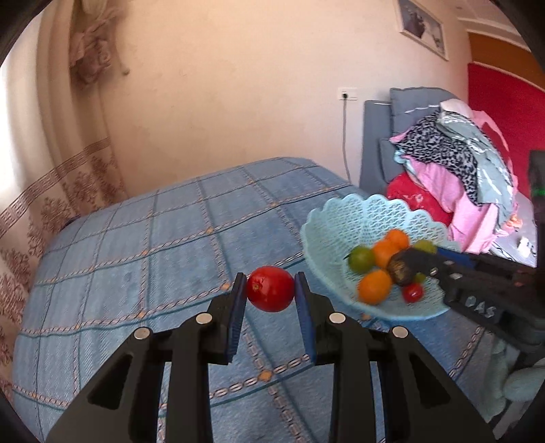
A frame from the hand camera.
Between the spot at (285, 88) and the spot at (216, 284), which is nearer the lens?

The spot at (216, 284).

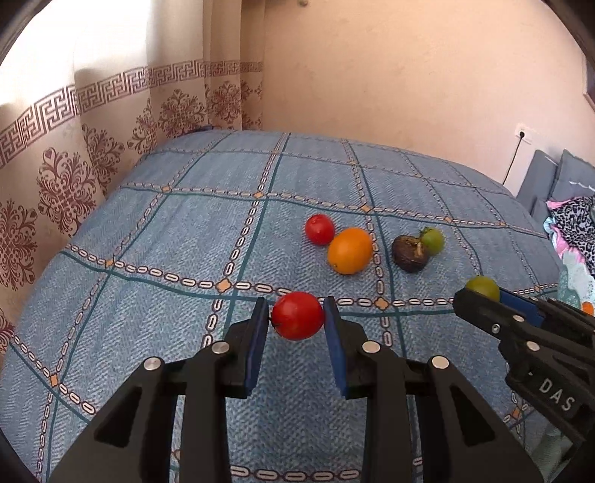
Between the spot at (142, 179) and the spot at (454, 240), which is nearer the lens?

The spot at (454, 240).

